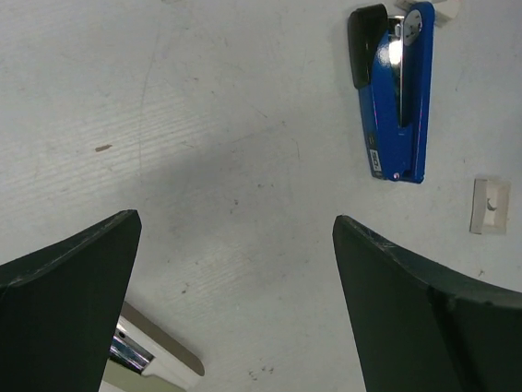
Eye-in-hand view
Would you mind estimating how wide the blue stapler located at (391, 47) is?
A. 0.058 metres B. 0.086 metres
A. 0.058 metres
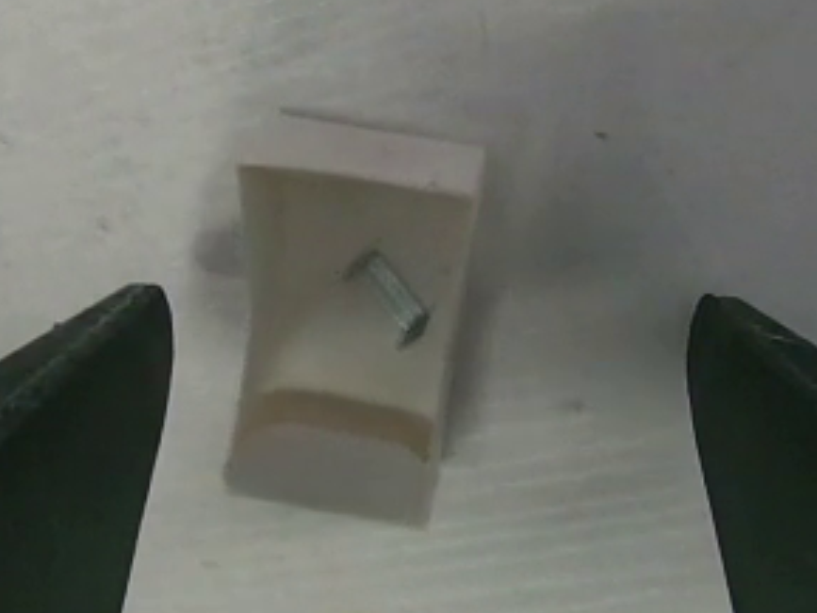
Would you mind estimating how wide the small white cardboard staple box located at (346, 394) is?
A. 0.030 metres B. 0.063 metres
A. 0.030 metres
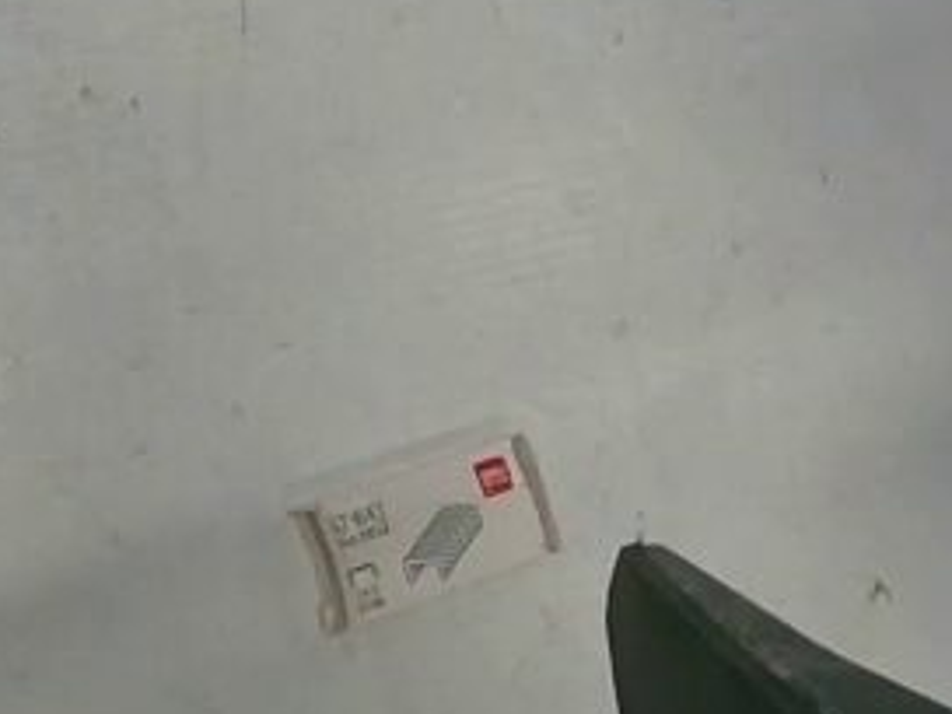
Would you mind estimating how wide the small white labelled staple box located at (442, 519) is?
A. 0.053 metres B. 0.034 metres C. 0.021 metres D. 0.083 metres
B. 0.034 metres
